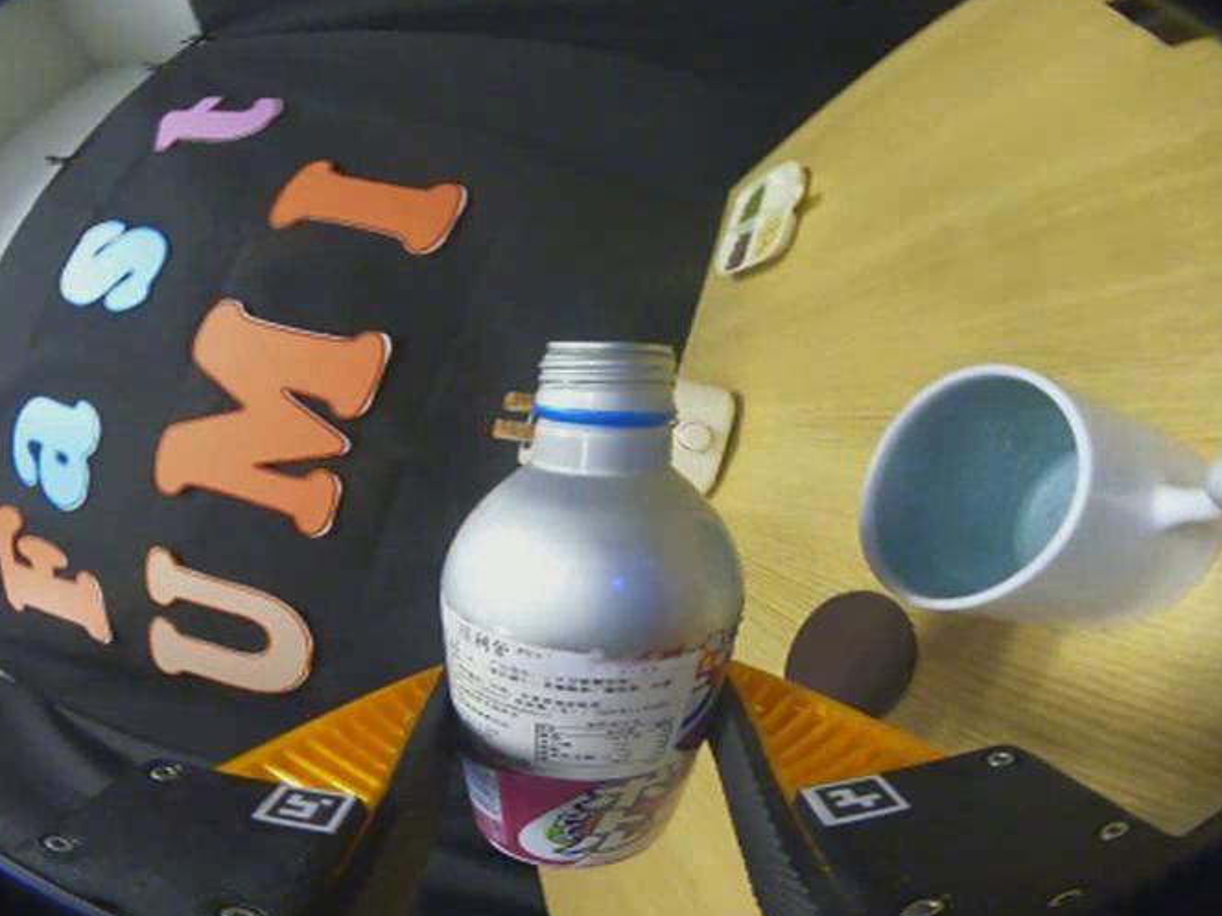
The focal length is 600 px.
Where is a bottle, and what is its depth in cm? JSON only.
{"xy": [590, 577], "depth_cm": 10.0}
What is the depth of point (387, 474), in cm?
82.0
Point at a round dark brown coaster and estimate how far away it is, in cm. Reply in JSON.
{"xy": [852, 645], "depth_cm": 26.9}
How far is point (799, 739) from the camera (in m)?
0.10
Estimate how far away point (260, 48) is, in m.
0.66
